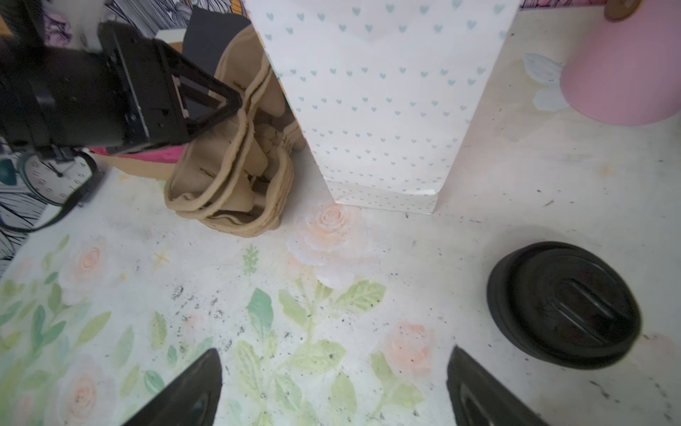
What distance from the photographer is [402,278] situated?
9.63 inches

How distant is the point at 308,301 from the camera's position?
26.1 centimetres

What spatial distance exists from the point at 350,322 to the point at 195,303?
195 mm

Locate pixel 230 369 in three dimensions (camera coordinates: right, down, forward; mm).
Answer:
(-112, 145, 259)

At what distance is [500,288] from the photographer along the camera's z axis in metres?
0.196

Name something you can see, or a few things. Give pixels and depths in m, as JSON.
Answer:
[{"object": "floral-printed table", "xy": [110, 258], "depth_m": 0.355}, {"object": "white heart-dotted paper bag", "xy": [380, 93], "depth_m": 0.134}, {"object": "takeout coffee", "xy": [564, 304], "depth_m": 0.175}]

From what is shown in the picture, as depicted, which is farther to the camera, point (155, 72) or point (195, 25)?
point (195, 25)

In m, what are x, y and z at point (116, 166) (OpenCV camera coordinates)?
(-0.345, -0.088, 0.379)

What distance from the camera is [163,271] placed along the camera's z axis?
32.3 cm

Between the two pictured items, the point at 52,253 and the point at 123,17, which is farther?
the point at 123,17

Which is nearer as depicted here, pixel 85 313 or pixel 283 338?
pixel 283 338

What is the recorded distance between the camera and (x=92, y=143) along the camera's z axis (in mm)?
158

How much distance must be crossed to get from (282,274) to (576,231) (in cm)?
29.4

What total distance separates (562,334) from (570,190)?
14.0 cm

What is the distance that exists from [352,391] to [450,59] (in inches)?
9.76

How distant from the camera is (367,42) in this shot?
0.363 feet

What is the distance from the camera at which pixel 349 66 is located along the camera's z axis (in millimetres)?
124

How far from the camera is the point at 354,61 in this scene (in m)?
0.121
